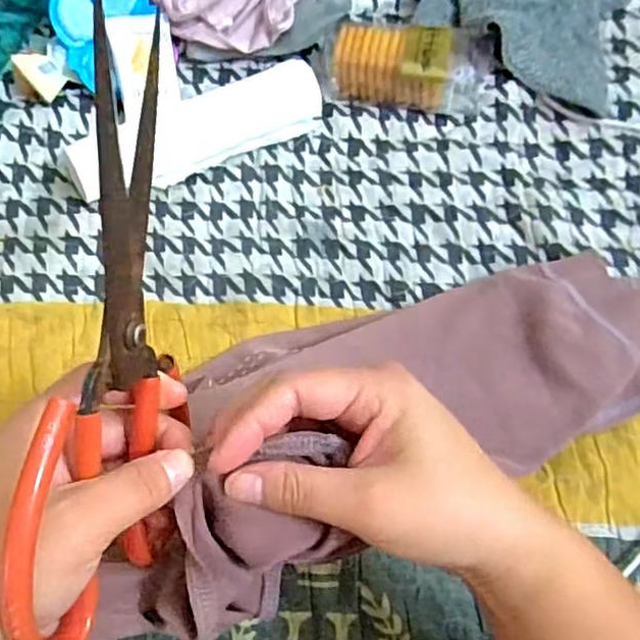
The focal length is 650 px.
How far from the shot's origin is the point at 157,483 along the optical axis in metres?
0.227

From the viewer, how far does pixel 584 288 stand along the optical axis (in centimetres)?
44.4

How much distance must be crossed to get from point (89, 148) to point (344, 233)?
0.651 feet

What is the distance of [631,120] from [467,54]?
5.06 inches

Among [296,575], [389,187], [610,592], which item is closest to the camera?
[610,592]

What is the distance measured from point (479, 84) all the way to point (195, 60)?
22.4cm

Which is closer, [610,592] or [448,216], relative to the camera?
[610,592]

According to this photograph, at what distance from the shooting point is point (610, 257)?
48.4 centimetres

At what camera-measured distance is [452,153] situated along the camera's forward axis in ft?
1.744

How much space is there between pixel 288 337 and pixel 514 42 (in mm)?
297

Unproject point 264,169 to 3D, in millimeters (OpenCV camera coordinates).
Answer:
(-45, -111, 514)

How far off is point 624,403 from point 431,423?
0.737 feet

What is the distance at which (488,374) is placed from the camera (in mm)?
418

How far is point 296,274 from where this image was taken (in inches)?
18.53

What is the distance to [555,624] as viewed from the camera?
0.250 meters

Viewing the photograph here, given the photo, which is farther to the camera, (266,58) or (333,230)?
(266,58)

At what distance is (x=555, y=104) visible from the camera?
552mm

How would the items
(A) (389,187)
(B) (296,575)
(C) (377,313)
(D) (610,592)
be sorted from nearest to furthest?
(D) (610,592)
(B) (296,575)
(C) (377,313)
(A) (389,187)

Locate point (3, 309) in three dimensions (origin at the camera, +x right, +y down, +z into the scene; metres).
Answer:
(-0.213, -0.008, 0.416)

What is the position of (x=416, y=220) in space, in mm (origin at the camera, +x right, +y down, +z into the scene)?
(65, -68, 502)

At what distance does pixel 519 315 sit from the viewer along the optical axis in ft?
1.425

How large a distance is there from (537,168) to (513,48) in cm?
9.7
